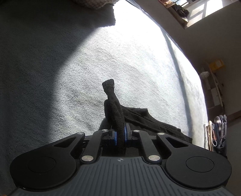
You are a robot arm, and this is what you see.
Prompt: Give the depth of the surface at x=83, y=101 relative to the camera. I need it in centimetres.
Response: 18.8

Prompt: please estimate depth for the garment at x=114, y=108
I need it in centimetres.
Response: 14.7

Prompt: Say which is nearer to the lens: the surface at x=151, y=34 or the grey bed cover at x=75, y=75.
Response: grey bed cover at x=75, y=75

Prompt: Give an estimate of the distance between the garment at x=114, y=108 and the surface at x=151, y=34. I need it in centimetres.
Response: 51.8

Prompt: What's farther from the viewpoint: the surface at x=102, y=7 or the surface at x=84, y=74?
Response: surface at x=102, y=7

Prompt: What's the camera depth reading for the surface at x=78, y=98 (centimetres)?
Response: 18.4

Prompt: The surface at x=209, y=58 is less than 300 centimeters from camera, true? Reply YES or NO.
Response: YES.

